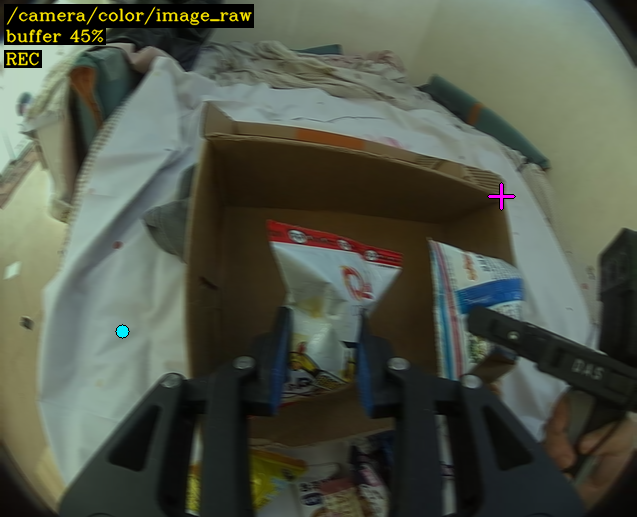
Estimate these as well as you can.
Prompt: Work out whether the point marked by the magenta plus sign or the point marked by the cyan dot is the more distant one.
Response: the point marked by the magenta plus sign

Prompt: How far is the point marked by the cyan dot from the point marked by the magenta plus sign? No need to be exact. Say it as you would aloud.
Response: four hundred twelve millimetres

